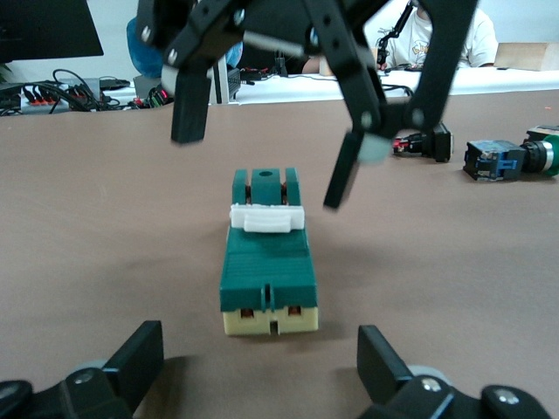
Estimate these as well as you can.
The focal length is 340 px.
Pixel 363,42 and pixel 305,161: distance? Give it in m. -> About 0.224 m, straight-line.
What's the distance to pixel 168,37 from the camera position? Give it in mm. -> 181 mm from the camera.
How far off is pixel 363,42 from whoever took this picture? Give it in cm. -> Its depth is about 15.6 cm.
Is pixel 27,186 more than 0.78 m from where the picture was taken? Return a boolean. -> false
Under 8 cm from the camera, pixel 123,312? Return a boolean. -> false
